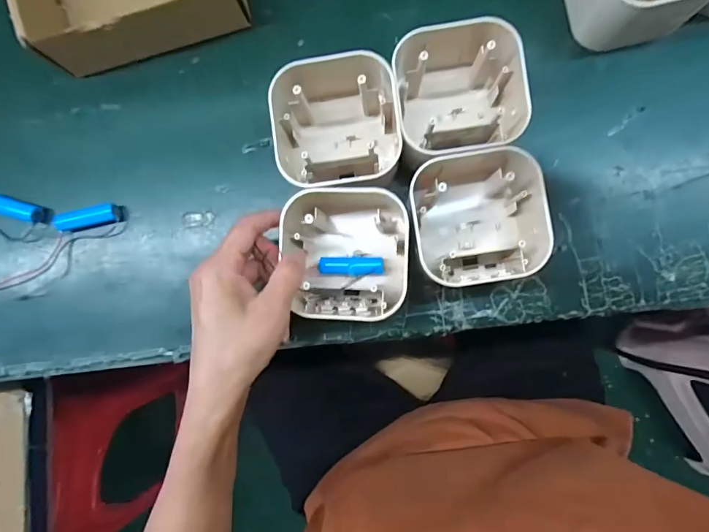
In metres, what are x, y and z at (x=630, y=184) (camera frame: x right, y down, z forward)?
(0.219, -0.065, 0.333)

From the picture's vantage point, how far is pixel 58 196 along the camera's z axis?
35.8cm

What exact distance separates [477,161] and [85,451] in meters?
0.759

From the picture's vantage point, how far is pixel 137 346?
1.145ft

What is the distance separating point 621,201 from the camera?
331mm

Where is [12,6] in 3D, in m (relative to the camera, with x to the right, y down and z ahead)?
(-0.252, -0.191, 0.306)

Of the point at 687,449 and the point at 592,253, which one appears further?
the point at 687,449

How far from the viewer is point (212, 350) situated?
251mm

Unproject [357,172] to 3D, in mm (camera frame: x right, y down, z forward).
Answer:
(2, -77, 342)

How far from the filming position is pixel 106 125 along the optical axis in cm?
35.8

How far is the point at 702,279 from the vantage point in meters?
0.326

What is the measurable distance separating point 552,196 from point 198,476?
0.325m

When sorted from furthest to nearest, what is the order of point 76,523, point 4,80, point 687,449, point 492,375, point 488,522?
point 687,449 > point 76,523 > point 492,375 > point 4,80 > point 488,522

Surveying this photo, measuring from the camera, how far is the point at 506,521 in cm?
24.4

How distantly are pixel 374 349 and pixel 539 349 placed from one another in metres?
0.216

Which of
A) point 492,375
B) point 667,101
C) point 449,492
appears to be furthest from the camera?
point 492,375

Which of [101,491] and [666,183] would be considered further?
[101,491]

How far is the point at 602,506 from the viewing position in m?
0.238

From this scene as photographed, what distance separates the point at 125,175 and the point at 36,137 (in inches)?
3.46

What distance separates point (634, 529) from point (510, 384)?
0.328 metres

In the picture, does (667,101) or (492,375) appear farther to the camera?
(492,375)

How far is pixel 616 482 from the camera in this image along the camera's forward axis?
26.0 centimetres

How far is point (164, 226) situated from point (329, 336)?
0.168 meters
